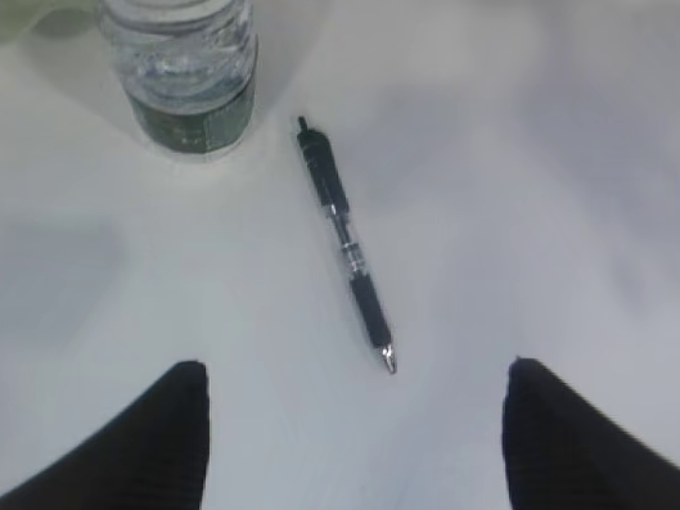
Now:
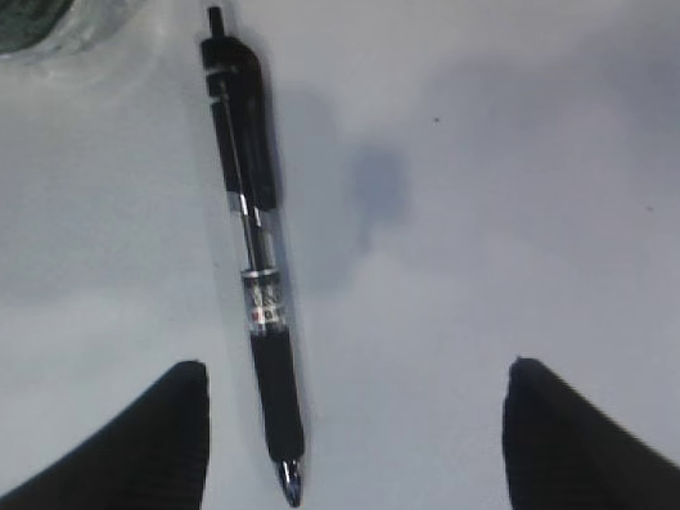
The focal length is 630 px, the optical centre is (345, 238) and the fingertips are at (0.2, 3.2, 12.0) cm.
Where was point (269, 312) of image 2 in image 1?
[358, 264]
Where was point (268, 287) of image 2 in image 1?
[354, 251]
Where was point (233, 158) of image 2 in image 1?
[323, 187]
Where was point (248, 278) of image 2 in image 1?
[343, 248]
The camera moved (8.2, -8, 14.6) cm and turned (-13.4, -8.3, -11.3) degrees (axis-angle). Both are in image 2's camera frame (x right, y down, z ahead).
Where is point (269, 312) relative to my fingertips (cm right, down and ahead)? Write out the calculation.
Match in image 1: (358, 264)
Lens distortion: small
Corrected for the turn = (358, 264) rotated by (13.4, 8.3, 11.3) degrees = (460, 127)
Parallax in x = 460 - 269 = 191 px
Pixels from centre = 460 - 345 = 115 px
Depth = (focal length * move right - pixels from centre * move ahead) / parallax = (630 * 8.2 - 115 * 14.6) / 191 = (5166 - 1679) / 191 = 3487 / 191 = 18.3 cm
Right of the camera = (x - centre x) * depth / focal length = (269 - 345) * 18.3 / 630 = -2.2 cm
Down from the camera = (y - centre y) * depth / focal length = (312 - 238) * 18.3 / 630 = 2.1 cm
From the fingertips = (right, down, depth) - fingertips = (-2.2, 2.1, 18.3) - (0.2, 3.2, 12.0) = (-2.4, -1.1, 6.3) cm
Would the fingertips close on that exact spot? no
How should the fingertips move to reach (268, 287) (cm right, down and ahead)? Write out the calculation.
Match in image 1: (354, 251)
Lens distortion: small
Corrected for the turn = (354, 251) rotated by (13.4, 8.3, 11.3) degrees = (459, 112)
Parallax in x = 459 - 268 = 191 px
Pixels from centre = 459 - 345 = 114 px
Depth = (focal length * move right - pixels from centre * move ahead) / parallax = (630 * 8.2 - 114 * 14.6) / 191 = (5166 - 1664.4) / 191 = 3501.6 / 191 = 18.3 cm
Right of the camera = (x - centre x) * depth / focal length = (268 - 345) * 18.3 / 630 = -2.2 cm
Down from the camera = (y - centre y) * depth / focal length = (287 - 238) * 18.3 / 630 = 1.4 cm
From the fingertips = (right, down, depth) - fingertips = (-2.2, 1.4, 18.3) - (0.2, 3.2, 12.0) = (-2.4, -1.8, 6.3) cm
Would the fingertips close on that exact spot? no
